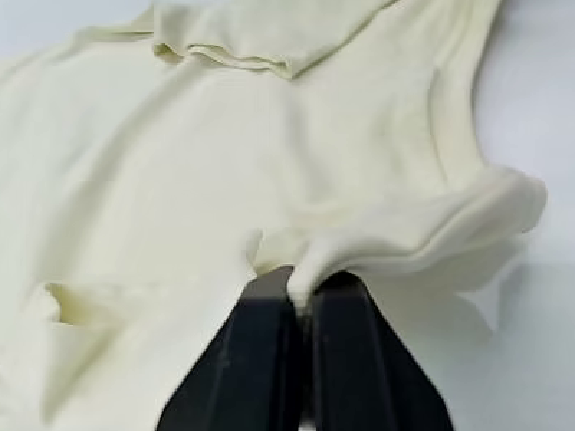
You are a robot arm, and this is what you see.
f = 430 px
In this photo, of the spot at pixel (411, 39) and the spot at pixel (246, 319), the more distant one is the spot at pixel (411, 39).
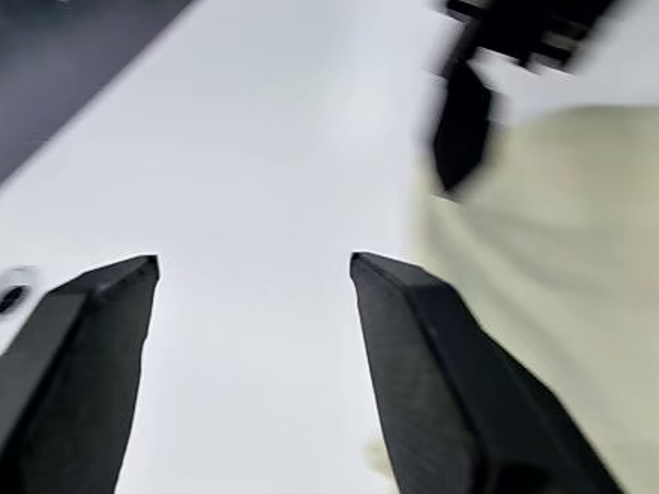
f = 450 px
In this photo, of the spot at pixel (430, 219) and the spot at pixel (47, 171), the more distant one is the spot at pixel (47, 171).
